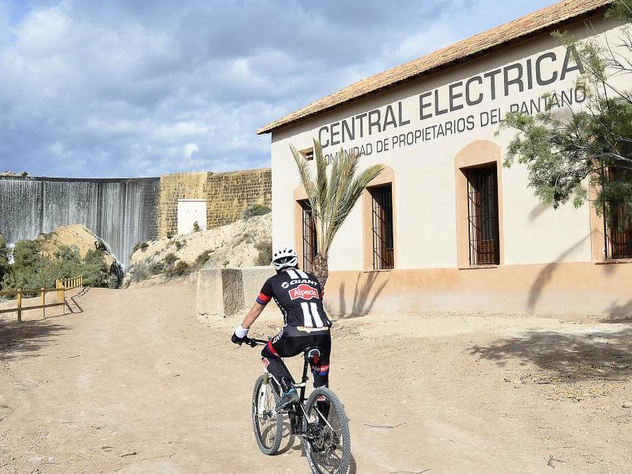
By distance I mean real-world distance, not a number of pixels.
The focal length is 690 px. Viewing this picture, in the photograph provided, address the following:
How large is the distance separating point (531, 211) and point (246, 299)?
8668 millimetres

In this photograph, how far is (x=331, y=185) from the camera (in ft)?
51.0

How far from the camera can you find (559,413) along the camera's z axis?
6832mm

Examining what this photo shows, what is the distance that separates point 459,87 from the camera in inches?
610

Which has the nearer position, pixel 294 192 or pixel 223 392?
pixel 223 392

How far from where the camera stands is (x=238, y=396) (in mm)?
8680

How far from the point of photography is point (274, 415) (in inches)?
220

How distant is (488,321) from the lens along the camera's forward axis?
13.4 metres

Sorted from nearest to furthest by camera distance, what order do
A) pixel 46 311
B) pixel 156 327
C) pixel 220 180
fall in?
pixel 156 327 → pixel 46 311 → pixel 220 180

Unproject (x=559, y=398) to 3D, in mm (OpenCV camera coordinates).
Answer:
(2543, 1690, 7351)

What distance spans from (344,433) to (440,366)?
549 cm

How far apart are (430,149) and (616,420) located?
10359 mm

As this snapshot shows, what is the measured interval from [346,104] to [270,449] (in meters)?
13.8

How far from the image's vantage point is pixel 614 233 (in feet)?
41.8

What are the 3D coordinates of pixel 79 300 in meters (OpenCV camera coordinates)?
(-8.76, 2.33, 25.30)

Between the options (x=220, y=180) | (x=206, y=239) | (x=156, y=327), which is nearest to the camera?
(x=156, y=327)

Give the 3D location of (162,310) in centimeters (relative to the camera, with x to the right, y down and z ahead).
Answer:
(-486, 234, 2179)

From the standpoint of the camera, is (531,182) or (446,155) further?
(446,155)

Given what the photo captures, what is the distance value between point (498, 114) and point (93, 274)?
28617mm

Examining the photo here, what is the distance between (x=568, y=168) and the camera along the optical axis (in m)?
7.41

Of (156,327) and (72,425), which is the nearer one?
(72,425)

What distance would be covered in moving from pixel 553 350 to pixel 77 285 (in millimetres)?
23315

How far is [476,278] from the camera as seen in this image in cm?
1488
